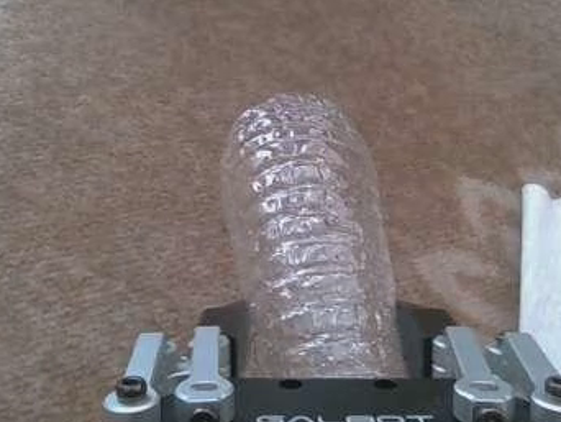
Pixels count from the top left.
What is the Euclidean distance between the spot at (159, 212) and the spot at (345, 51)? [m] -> 0.164 m.
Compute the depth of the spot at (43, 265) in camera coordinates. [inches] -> 9.6 in.
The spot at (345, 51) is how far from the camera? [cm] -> 37.2 cm.
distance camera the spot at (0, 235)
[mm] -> 247 mm.
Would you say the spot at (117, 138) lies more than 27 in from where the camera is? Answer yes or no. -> No.
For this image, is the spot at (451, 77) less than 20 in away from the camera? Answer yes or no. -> Yes.
